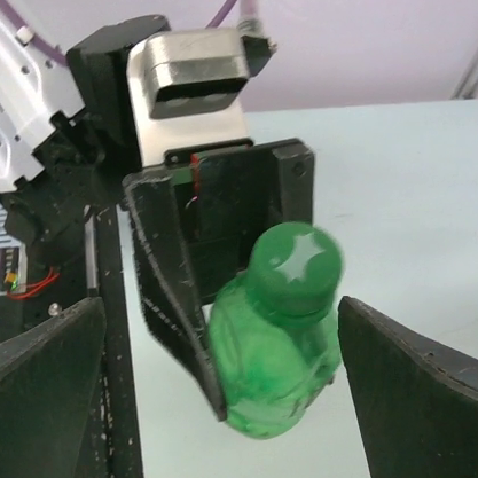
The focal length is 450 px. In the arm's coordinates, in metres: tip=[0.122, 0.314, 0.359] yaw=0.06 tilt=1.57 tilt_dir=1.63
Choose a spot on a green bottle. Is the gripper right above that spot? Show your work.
Green bottle: pixel (272, 328)
Where the gripper would land: (207, 399)
Error right in the image ≈ 0.020 m
Error up in the image ≈ 0.001 m
Image right, in the arm's axes = (cos(yaw), sin(yaw)) = (cos(0.06), sin(0.06)) = (0.998, 0.060)
Image up, in the arm's axes = (-sin(yaw), cos(yaw)) = (-0.060, 0.998)
Move = error right × image right + error up × image up = 0.020 × (0.998, 0.060) + 0.001 × (-0.060, 0.998) = (0.020, 0.002) m
Target = tip + move = (0.122, 0.314) + (0.020, 0.002) = (0.142, 0.316) m
Distance to move = √(0.020² + 0.002²) = 0.02010 m
Lined up (within 0.02 m)? 0.02010 ≥ 0.02, so no
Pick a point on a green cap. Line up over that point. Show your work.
Green cap: pixel (295, 266)
Where the gripper would land: (207, 399)
Error right in the image ≈ 0.023 m
Error up in the image ≈ 0.006 m
Image right, in the arm's axes = (cos(yaw), sin(yaw)) = (cos(0.06), sin(0.06)) = (0.998, 0.060)
Image up, in the arm's axes = (-sin(yaw), cos(yaw)) = (-0.060, 0.998)
Move = error right × image right + error up × image up = 0.023 × (0.998, 0.060) + 0.006 × (-0.060, 0.998) = (0.023, 0.007) m
Target = tip + move = (0.122, 0.314) + (0.023, 0.007) = (0.145, 0.321) m
Distance to move = √(0.023² + 0.007²) = 0.024 m
Already lined up (within 0.02 m)? 0.024 ≥ 0.02, so no
